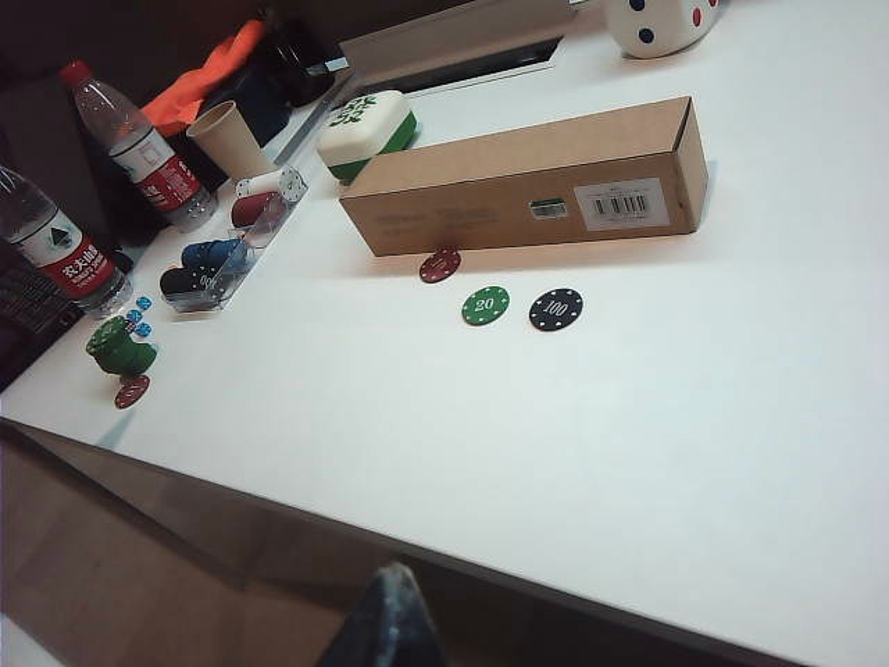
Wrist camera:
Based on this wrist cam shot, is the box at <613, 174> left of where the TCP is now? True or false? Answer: false
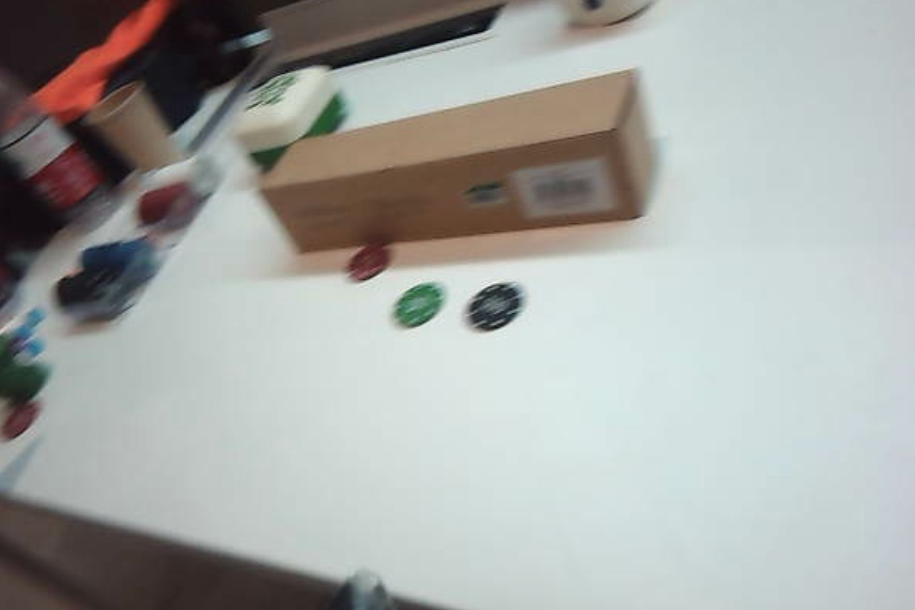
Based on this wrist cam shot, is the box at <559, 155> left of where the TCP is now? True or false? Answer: false
